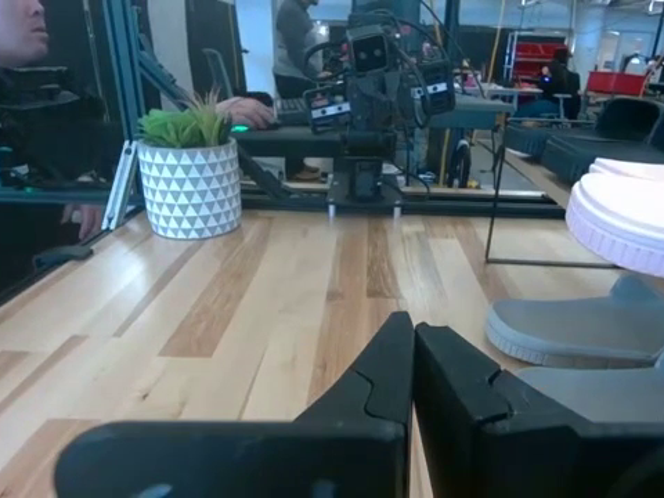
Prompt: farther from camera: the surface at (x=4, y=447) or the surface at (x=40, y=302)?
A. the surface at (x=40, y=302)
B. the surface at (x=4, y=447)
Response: A

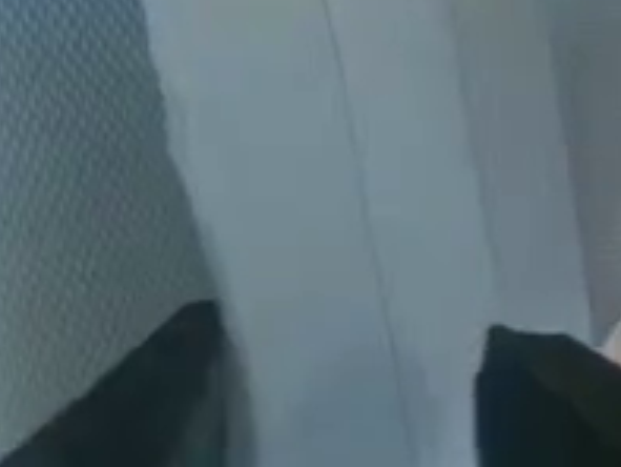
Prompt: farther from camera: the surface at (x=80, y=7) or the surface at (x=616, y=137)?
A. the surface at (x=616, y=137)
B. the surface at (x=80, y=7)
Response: A

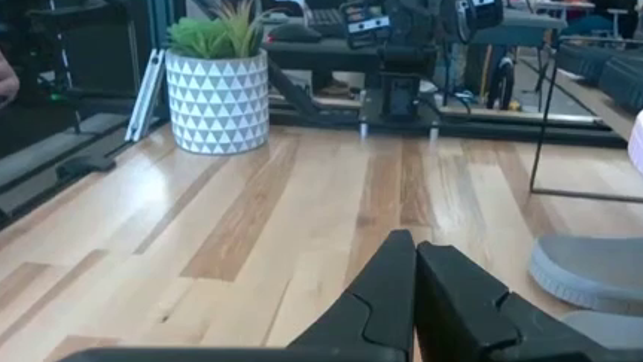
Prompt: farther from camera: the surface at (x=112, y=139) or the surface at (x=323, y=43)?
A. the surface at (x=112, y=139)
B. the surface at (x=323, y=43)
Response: B

